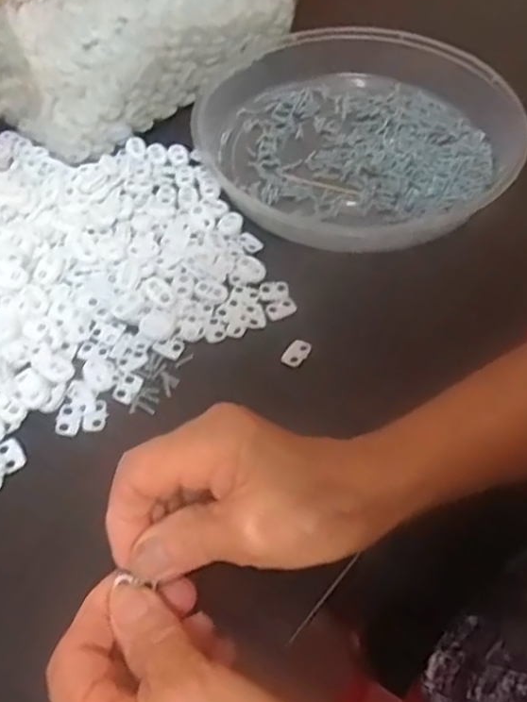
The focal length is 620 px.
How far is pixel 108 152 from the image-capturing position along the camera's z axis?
1.549 ft

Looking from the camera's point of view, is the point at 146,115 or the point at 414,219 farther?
the point at 146,115

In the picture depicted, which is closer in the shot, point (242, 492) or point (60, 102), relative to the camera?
point (242, 492)

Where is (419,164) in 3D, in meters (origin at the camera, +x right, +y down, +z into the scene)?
(0.115, -0.138, 0.455)

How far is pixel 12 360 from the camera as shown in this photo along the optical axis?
1.145 feet

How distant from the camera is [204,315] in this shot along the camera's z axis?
385 mm

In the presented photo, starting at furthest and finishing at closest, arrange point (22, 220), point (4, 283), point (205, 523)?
point (22, 220)
point (4, 283)
point (205, 523)

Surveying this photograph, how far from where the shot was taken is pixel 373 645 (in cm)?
75.3

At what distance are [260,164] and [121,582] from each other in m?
0.324

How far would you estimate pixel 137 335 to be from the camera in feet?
1.228

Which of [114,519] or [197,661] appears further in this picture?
[114,519]

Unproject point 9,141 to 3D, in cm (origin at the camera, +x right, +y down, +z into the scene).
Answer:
(-19.8, -16.4, 47.7)

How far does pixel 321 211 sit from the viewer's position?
1.437ft

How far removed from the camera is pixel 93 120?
440 mm

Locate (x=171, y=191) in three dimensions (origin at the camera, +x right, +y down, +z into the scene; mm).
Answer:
(-67, -117, 448)

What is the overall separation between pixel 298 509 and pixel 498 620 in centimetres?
21.8

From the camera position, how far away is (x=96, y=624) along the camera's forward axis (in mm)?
240

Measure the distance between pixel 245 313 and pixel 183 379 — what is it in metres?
0.059

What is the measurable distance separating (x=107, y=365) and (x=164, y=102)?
0.243m

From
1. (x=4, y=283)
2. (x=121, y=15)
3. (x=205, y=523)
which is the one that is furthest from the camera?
(x=121, y=15)

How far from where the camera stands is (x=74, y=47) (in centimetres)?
46.6

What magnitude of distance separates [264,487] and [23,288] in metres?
0.221

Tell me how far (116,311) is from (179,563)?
0.577 ft
